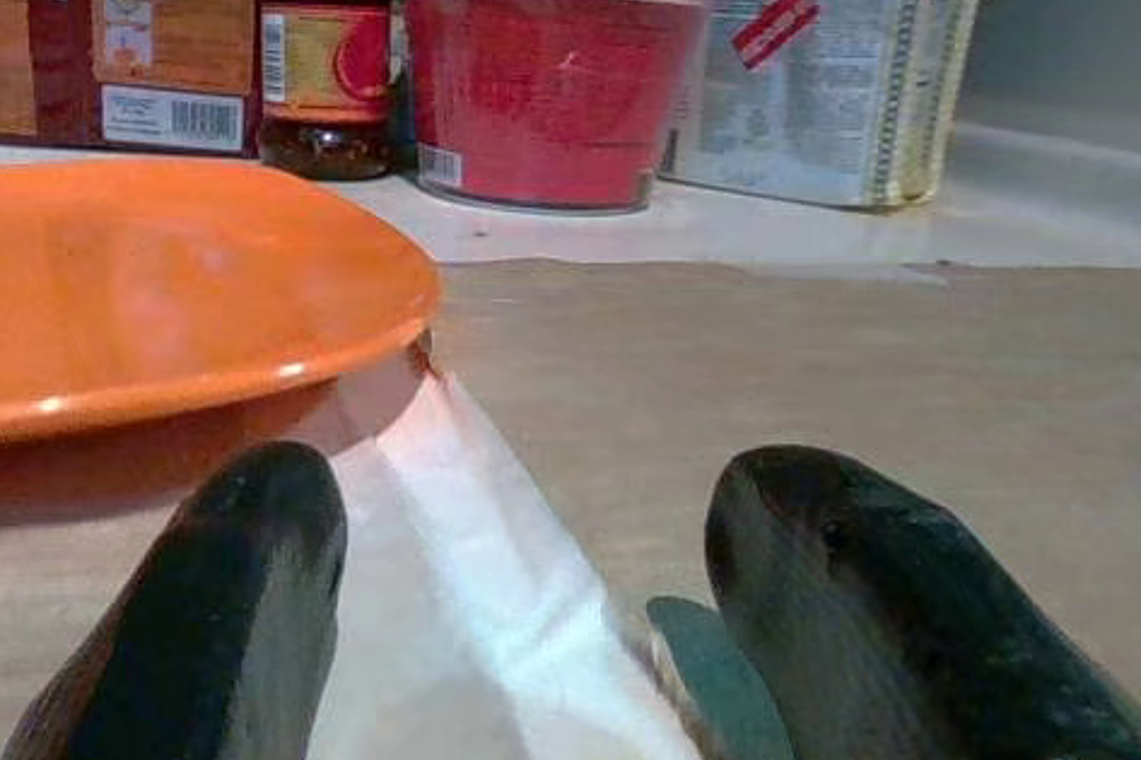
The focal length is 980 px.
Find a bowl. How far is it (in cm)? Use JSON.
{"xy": [546, 83], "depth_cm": 36.0}
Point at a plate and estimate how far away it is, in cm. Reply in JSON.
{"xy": [264, 254], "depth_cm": 25.1}
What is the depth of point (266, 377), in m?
0.14
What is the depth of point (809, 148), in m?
0.43
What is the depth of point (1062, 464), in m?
0.18
